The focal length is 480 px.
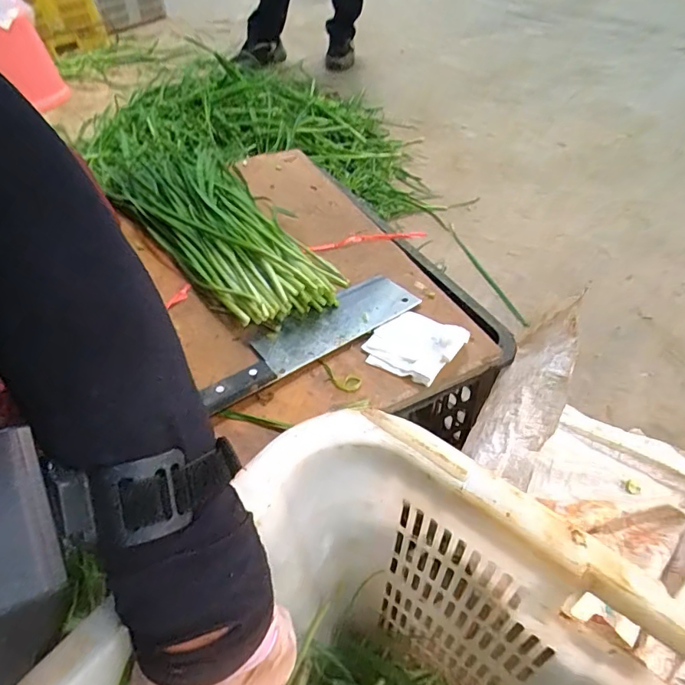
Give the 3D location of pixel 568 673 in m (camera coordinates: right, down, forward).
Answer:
(0.151, 0.222, 0.321)

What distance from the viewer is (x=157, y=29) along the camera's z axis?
1.919 meters

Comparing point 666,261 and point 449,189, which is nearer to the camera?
point 666,261

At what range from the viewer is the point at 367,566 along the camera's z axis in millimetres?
438

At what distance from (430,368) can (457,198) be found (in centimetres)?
80.9

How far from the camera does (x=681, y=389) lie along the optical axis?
2.518ft

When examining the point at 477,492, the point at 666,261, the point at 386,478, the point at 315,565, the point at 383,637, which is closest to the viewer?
the point at 477,492

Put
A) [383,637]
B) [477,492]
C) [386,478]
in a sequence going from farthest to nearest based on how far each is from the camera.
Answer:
1. [383,637]
2. [386,478]
3. [477,492]

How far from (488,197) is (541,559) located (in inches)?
38.45

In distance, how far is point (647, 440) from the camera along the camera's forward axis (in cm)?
56.5

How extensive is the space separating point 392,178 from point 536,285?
0.450m

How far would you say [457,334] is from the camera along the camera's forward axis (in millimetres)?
444

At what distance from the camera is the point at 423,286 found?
0.523 m

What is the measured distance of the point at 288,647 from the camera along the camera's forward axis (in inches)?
10.23

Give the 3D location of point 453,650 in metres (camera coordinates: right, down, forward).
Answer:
(0.098, 0.270, 0.420)

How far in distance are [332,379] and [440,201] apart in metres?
0.821

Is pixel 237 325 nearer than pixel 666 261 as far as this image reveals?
Yes

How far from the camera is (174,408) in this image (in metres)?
0.224

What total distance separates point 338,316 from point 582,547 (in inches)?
11.77

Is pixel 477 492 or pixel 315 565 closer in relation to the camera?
pixel 477 492

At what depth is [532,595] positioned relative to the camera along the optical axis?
0.292 m

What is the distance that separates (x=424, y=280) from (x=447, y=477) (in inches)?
11.32

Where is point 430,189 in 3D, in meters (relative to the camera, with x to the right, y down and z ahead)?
(0.224, -0.386, 1.210)
